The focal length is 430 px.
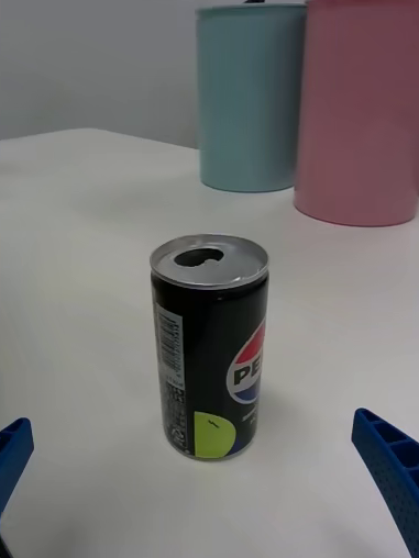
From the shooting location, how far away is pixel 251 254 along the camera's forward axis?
0.638 feet

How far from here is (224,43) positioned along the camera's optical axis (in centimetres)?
53.6

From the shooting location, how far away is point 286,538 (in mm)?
180

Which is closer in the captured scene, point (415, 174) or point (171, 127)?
point (415, 174)

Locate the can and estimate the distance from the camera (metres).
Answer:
[211, 345], 0.181 metres

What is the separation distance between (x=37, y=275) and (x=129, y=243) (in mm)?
105

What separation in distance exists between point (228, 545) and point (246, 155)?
50.3 centimetres

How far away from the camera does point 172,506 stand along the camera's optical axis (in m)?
0.193

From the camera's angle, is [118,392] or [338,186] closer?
[118,392]

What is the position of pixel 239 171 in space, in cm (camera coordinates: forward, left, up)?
(60.6, -4.0, 14.7)

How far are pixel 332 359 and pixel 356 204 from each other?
256 millimetres

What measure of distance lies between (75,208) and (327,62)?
34.1cm

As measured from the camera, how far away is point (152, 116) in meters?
1.890

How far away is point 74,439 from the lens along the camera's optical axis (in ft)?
0.748

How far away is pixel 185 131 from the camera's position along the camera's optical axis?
6.717 feet

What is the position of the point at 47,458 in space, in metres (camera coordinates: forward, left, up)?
(0.216, 0.084, -0.094)

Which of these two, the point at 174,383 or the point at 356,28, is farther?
the point at 356,28

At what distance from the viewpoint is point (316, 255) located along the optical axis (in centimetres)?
43.7
